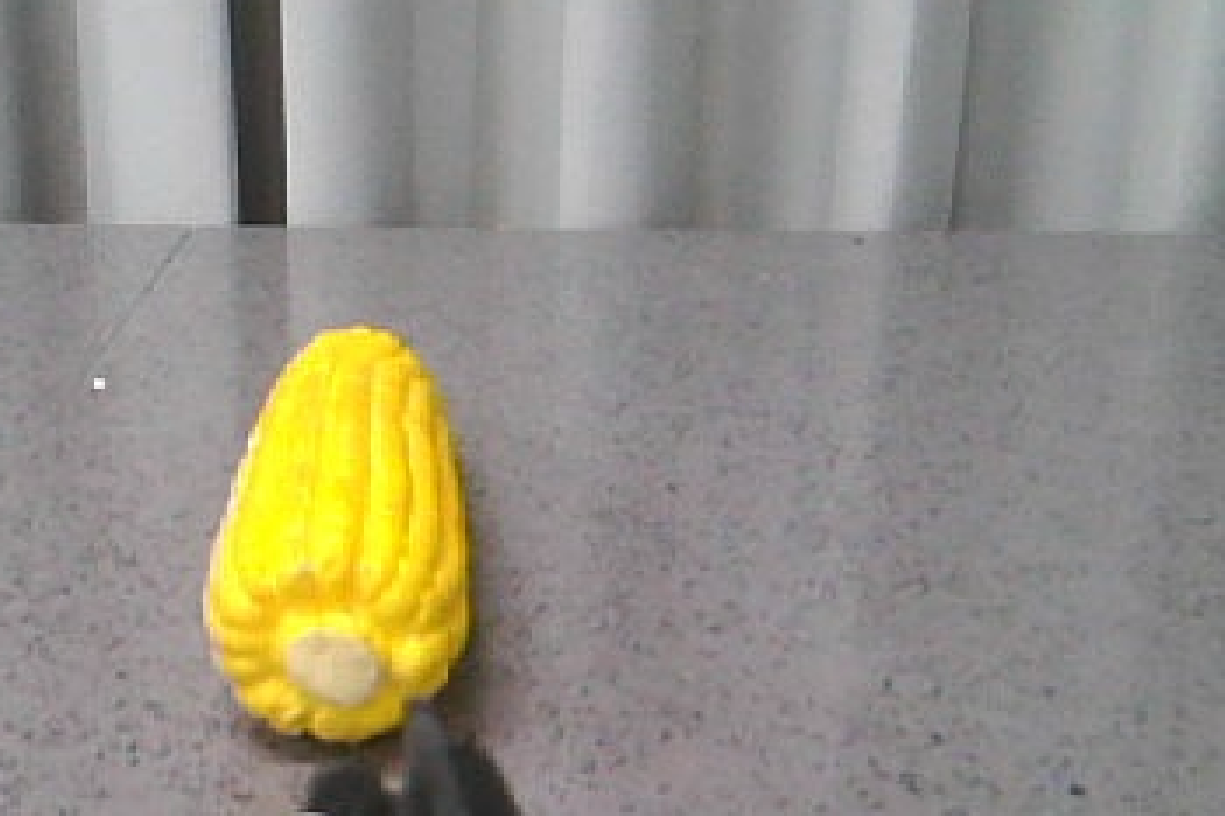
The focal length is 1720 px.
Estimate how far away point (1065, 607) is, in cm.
38.3
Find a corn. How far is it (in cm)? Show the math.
Location: (341, 555)
Edge pixels: (218, 535), (463, 535)
Span in pixels = 463 − 218 = 245 px
Physical span ≈ 4.8 cm
Depth = focal length × physical span ÷ span in pixels = 1720 × 4.8 ÷ 245 = 33.7 cm
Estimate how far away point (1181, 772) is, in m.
0.321
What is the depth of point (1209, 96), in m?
0.669
